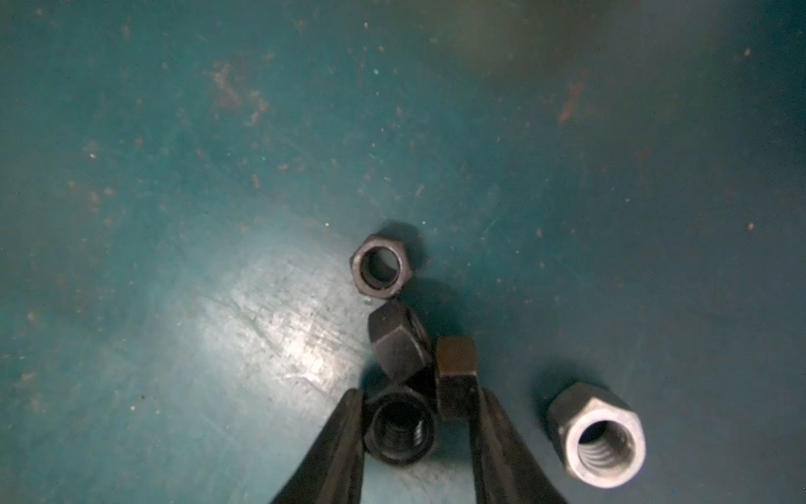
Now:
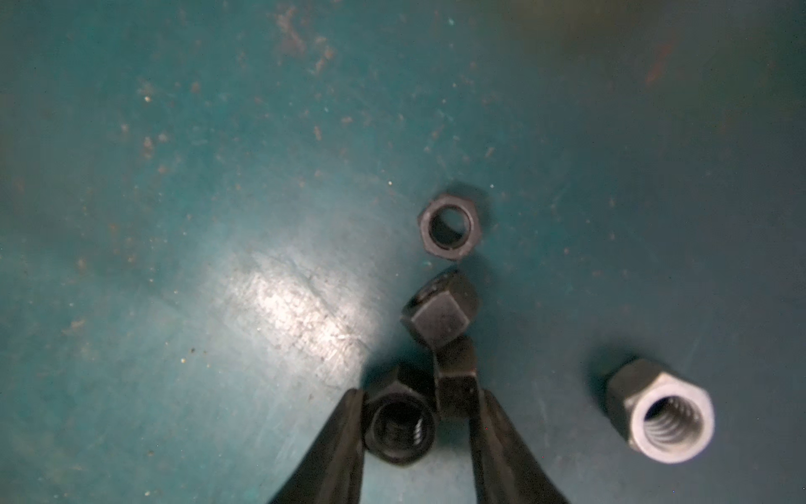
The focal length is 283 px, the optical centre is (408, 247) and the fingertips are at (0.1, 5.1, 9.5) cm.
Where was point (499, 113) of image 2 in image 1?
[426, 153]
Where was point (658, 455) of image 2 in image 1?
[594, 480]
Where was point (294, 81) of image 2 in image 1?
[231, 133]
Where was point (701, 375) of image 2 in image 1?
[636, 396]
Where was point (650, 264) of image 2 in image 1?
[580, 290]
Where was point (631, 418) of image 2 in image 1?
[565, 444]
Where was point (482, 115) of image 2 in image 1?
[410, 156]
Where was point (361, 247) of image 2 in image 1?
[302, 287]
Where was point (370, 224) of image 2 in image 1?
[309, 265]
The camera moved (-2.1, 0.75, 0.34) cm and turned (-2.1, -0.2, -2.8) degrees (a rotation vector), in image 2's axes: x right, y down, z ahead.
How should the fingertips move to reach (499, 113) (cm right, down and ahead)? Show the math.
Same point in image 1: (426, 153)
Lens distortion: small
Corrected for the turn = (426, 153) rotated by (2.1, 0.2, 2.8) degrees = (432, 142)
Shift in x = 432 - 499 = -67 px
Pixels from centre = 432 - 408 = 24 px
Depth = (focal length * move right - pixels from centre * move ahead) / shift = (283 * (-2.1) - 24 * 0.34) / (-67) = (-594.3 - 8.16) / (-67) = -602.46 / (-67) = 9.0 cm
Right of the camera: about 2.9 cm
Down from the camera: about -4.0 cm
From the fingertips = (right, down, depth) - fingertips = (2.9, -4.0, 9.0) - (0.1, 5.1, 9.5) = (2.8, -9.1, -0.5) cm
Would closing now pinch that exact spot? no
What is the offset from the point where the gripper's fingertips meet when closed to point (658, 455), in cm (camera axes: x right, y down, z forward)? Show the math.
Same point in image 1: (594, 480)
Lens distortion: small
Corrected for the turn = (594, 480) rotated by (2.1, 0.2, 2.8) degrees = (579, 472)
Shift in x = 579 - 658 = -79 px
Pixels from centre = 579 - 408 = 171 px
Depth = (focal length * move right - pixels from centre * move ahead) / shift = (283 * (-2.1) - 171 * 0.34) / (-79) = (-594.3 - 58.14) / (-79) = -652.44 / (-79) = 8.3 cm
Right of the camera: about 7.3 cm
Down from the camera: about 5.7 cm
From the fingertips = (right, down, depth) - fingertips = (7.3, 5.7, 8.3) - (0.1, 5.1, 9.5) = (7.2, 0.6, -1.2) cm
Would closing now pinch that exact spot? no
